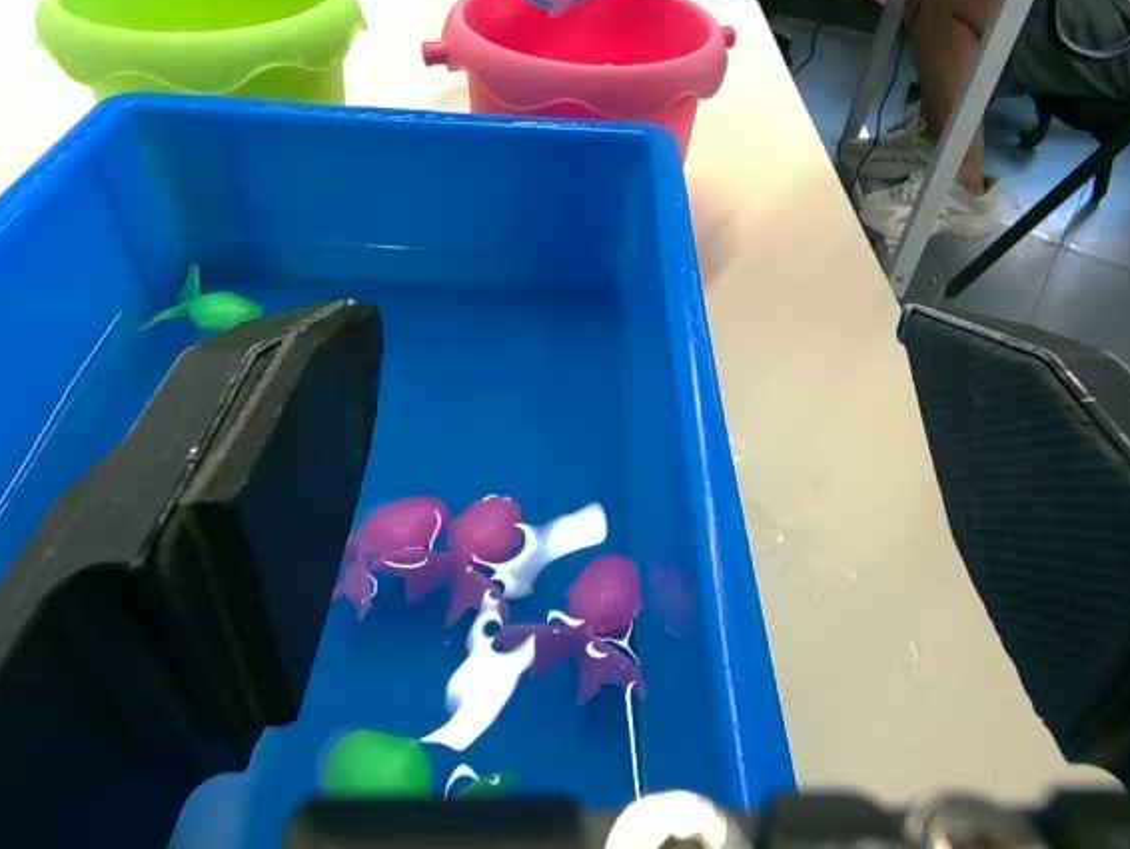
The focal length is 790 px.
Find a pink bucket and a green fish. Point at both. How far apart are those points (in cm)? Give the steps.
Pink bucket: at (536, 70), depth: about 27.8 cm
Green fish: at (212, 310), depth: about 26.7 cm
Difference across the image: about 14.0 cm
Depth difference = 27.8 - 26.7 = 1.1 cm
Distance = sqrt(difference across the image^2 + depth difference^2) = sqrt(14.0^2 + 1.1^2) = 14.0 cm
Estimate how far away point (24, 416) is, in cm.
20.8
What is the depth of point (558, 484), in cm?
22.5
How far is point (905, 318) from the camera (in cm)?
10.0
